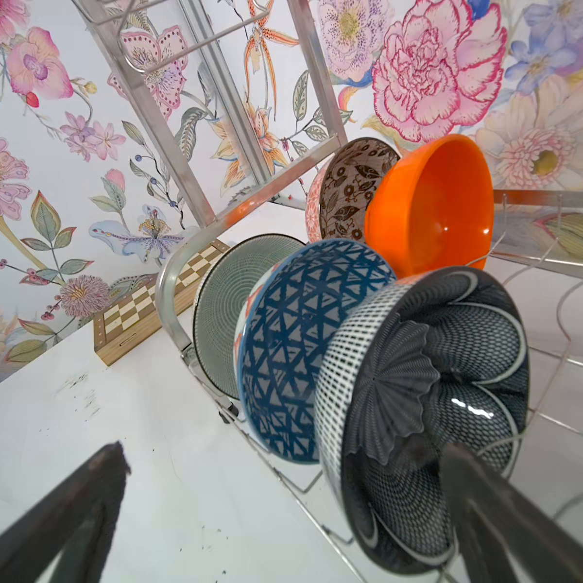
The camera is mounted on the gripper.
| the dark navy bowl located at (x=431, y=404) L-R distance from jaws | 0.080 meters right |
| end effector to the dark navy bowl located at (x=431, y=404) axial | 0.068 meters |
| forward distance from fingertips along the gripper's pointing direction to the dish rack located at (x=167, y=287) | 0.155 meters |
